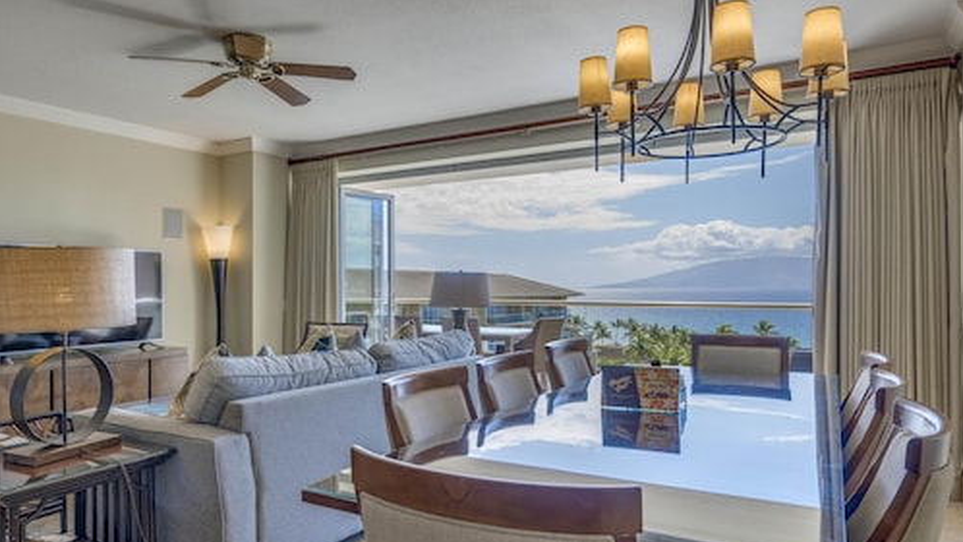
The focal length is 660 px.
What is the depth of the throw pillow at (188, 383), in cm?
265.8
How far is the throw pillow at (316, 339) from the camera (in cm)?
400.8
